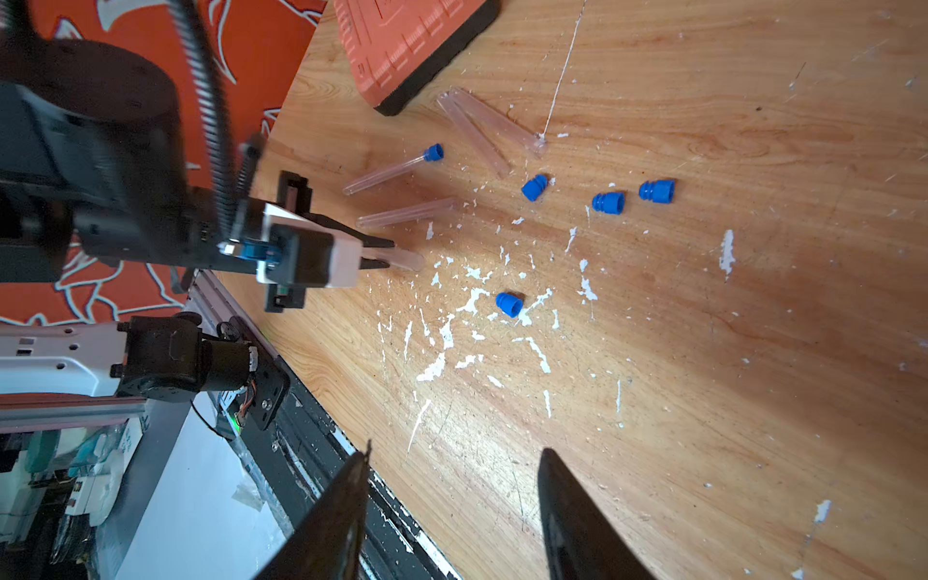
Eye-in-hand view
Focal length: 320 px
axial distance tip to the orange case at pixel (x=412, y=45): 15in
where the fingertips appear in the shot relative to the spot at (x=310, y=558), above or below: Above
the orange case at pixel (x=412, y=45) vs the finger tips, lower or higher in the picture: Higher
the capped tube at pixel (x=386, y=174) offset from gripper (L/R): Left: 4in
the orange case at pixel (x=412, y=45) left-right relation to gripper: Left
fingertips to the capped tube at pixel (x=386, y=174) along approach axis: 15in
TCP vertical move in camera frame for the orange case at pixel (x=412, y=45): Up
